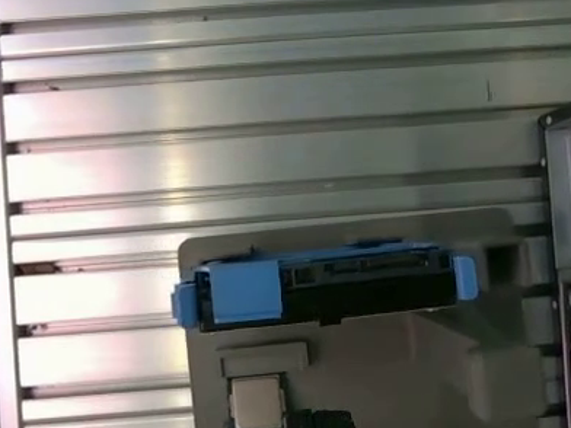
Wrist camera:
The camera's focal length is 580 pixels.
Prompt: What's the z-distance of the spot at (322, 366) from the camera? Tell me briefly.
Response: Looking through the camera, the spot at (322, 366) is about 36.8 cm away.

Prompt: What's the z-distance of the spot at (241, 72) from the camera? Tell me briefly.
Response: Looking through the camera, the spot at (241, 72) is about 38.6 cm away.

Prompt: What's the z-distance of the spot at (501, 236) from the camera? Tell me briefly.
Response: Looking through the camera, the spot at (501, 236) is about 37.8 cm away.

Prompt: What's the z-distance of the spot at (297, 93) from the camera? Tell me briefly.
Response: Looking through the camera, the spot at (297, 93) is about 38.4 cm away.

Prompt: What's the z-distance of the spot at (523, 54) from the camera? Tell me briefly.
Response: Looking through the camera, the spot at (523, 54) is about 39.3 cm away.

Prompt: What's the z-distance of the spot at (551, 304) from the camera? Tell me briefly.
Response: Looking through the camera, the spot at (551, 304) is about 38.2 cm away.

